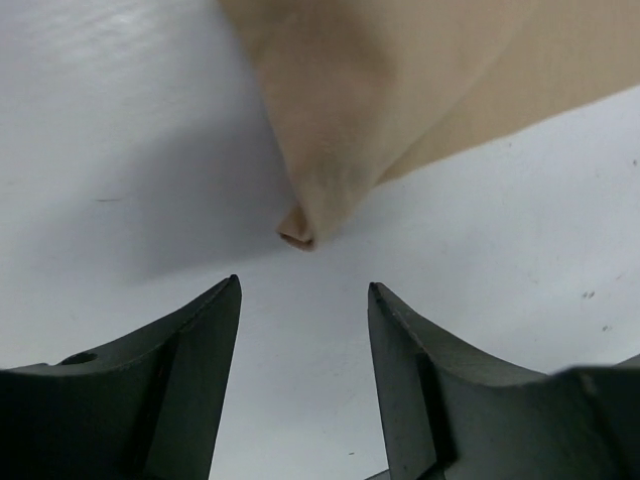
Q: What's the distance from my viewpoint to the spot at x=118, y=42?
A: The camera is separated from the spot at x=118, y=42 by 129 millimeters.
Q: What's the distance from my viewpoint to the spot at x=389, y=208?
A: The camera is separated from the spot at x=389, y=208 by 183 millimeters.
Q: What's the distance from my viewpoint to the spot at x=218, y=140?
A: The camera is separated from the spot at x=218, y=140 by 150 millimeters.
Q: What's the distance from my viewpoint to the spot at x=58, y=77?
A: The camera is separated from the spot at x=58, y=77 by 129 millimeters.
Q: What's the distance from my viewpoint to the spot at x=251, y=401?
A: The camera is separated from the spot at x=251, y=401 by 216 millimeters.
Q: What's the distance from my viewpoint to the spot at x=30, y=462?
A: The camera is separated from the spot at x=30, y=462 by 48 millimeters.
